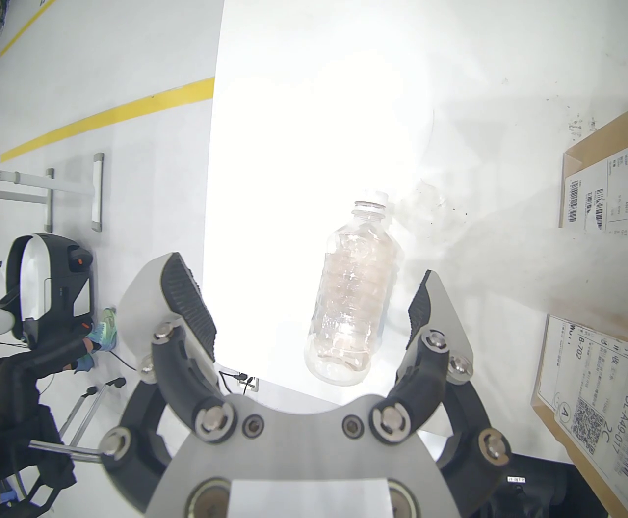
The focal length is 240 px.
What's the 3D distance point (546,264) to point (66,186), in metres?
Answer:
2.015
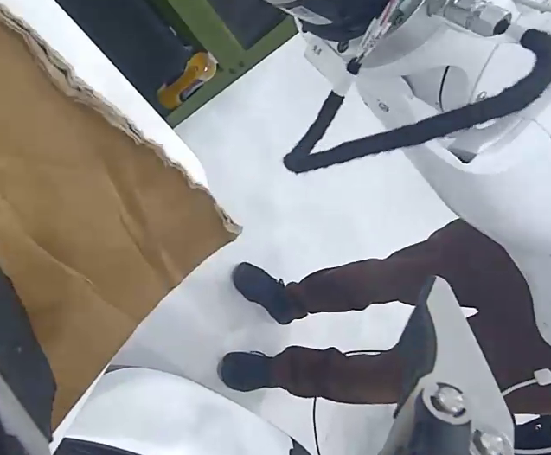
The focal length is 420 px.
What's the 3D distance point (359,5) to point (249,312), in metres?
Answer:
1.179
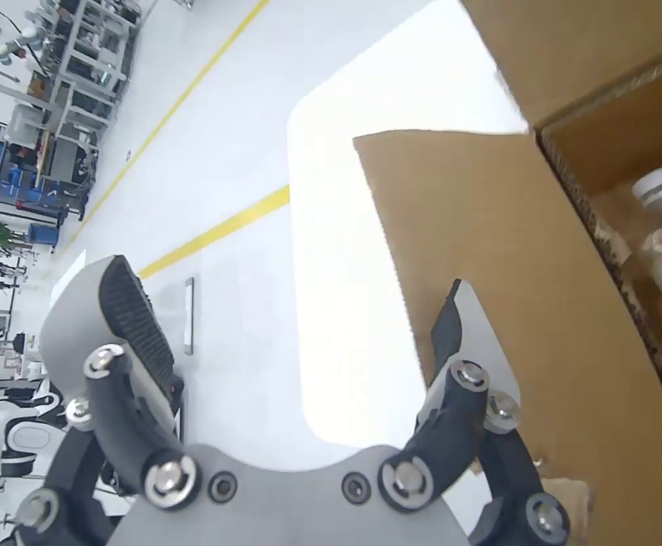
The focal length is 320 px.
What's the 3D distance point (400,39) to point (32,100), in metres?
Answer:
5.629
